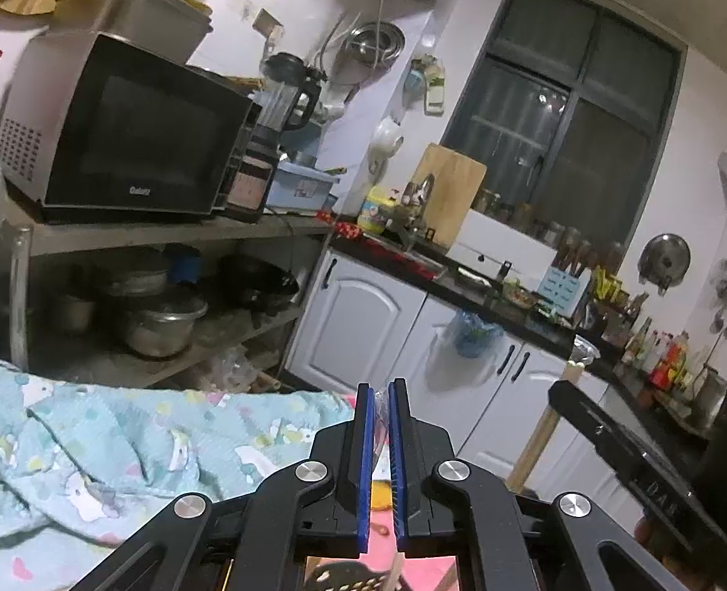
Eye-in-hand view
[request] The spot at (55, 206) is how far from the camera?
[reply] 0.42 metres.
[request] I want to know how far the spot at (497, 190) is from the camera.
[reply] 1.94 metres.
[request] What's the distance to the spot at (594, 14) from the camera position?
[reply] 1.59 metres.
